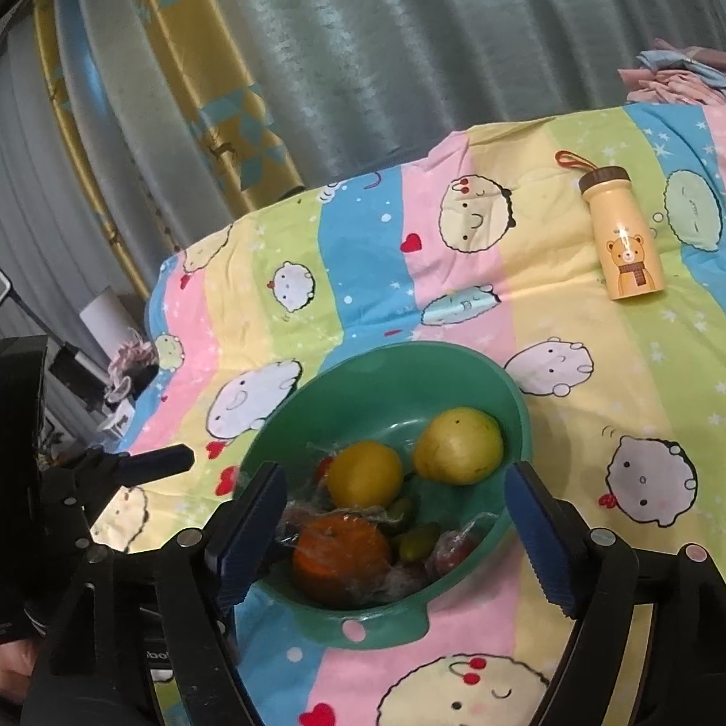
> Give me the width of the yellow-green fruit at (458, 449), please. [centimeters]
6.0 centimeters.
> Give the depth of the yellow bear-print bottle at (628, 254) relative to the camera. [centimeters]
28.6 centimeters.
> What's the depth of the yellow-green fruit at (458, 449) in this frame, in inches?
8.8 inches.
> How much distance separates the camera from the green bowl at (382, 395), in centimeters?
30.1 centimeters.
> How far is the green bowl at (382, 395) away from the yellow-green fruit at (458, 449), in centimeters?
9.8 centimeters.
